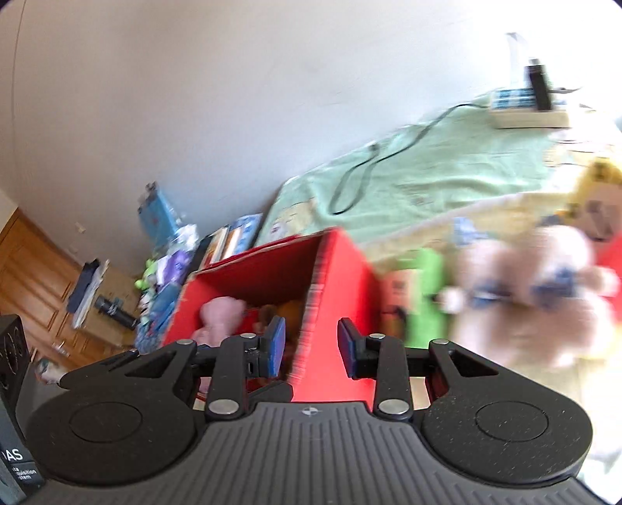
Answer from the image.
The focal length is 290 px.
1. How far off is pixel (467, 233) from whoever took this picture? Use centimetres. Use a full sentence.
Pixel (467, 233) is at a depth of 29.0 cm.
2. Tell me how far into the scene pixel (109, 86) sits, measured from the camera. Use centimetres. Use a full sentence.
The range from the camera to pixel (109, 86) is 61.3 cm.
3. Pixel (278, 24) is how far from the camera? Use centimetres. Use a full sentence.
The distance between the lens and pixel (278, 24) is 45.3 cm.
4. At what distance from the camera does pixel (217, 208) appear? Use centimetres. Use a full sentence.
From the viewpoint of this photo, pixel (217, 208) is 95.6 cm away.
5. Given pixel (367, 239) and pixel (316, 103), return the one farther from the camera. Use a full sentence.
When pixel (367, 239) and pixel (316, 103) are compared by camera distance, the farther is pixel (316, 103).
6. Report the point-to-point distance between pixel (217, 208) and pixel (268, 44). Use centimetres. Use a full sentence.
The segment joining pixel (217, 208) and pixel (268, 44) has a length of 59.2 cm.
